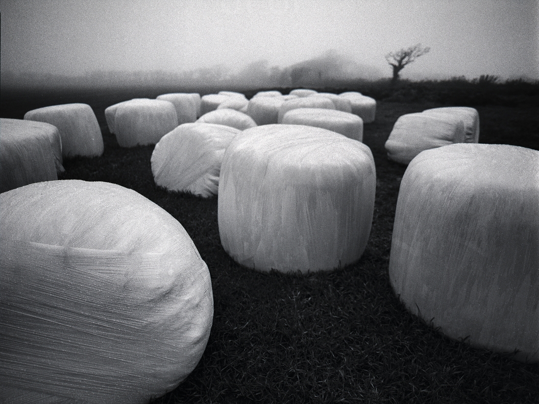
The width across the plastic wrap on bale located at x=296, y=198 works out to 1.3 m.
